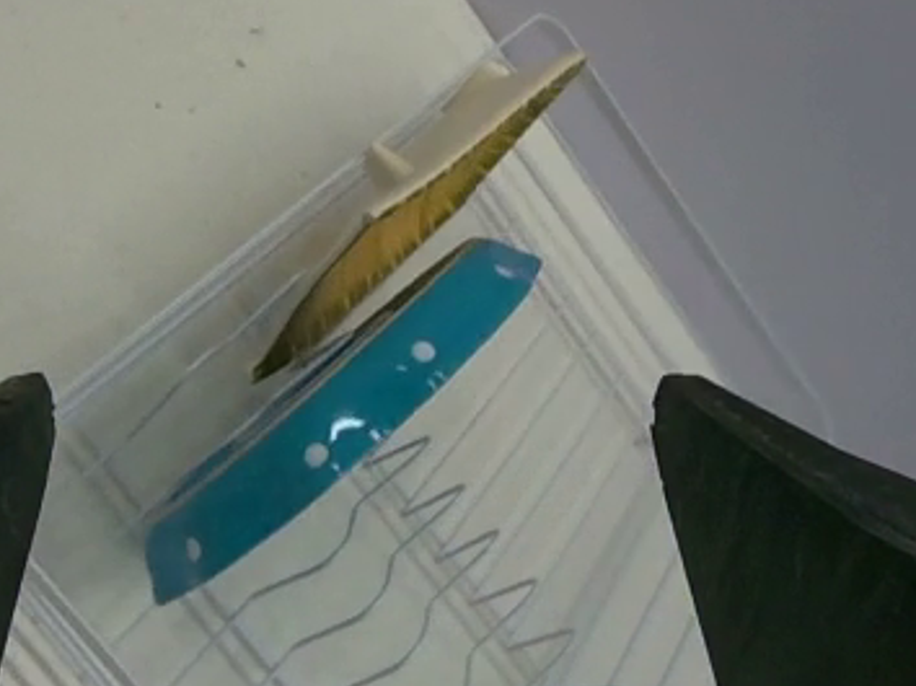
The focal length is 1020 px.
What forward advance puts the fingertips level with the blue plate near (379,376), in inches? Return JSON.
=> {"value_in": 4}
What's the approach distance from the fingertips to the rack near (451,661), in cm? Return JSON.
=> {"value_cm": 10}
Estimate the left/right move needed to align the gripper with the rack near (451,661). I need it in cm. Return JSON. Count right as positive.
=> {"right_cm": 5}
